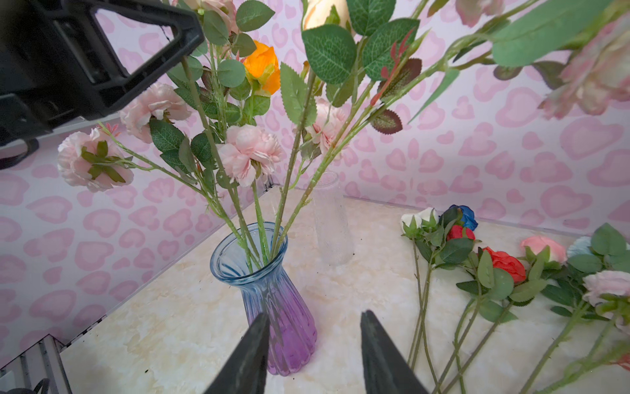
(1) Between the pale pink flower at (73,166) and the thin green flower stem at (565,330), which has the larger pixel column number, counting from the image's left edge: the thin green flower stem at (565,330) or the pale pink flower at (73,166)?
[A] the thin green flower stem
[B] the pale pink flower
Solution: [A]
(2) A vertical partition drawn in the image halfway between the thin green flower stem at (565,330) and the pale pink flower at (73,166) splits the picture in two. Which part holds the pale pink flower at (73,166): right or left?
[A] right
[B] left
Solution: [B]
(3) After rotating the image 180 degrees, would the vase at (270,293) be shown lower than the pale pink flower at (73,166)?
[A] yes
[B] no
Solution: [B]
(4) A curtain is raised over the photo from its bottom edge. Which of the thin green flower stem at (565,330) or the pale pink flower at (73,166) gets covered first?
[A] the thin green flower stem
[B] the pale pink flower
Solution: [A]
